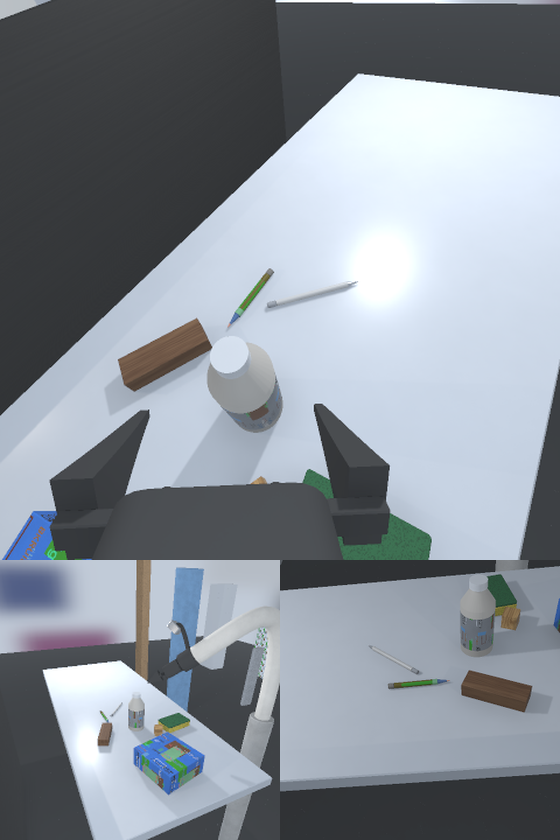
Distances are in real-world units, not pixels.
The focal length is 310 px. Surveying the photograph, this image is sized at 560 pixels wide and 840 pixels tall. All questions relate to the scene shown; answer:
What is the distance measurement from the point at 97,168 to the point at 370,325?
0.578m

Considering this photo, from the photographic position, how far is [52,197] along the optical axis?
1.755 ft

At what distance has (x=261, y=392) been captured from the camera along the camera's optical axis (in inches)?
9.94

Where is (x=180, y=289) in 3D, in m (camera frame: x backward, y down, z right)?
(-0.451, 0.015, -0.149)

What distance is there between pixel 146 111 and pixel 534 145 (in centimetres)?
73.2

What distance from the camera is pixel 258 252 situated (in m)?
0.481

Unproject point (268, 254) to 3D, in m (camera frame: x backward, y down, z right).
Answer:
(-0.476, -0.038, -0.018)

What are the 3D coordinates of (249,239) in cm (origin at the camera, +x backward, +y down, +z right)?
(-49.9, -6.5, -5.1)

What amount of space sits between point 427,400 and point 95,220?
2.169ft

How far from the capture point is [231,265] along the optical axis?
471 mm

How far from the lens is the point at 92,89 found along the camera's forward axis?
0.524m

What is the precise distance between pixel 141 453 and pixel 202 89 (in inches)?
29.57

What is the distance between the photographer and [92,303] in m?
0.694

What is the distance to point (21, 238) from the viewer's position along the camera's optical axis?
1.702 ft

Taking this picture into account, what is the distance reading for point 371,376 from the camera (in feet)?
1.165

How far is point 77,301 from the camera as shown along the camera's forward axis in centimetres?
66.0
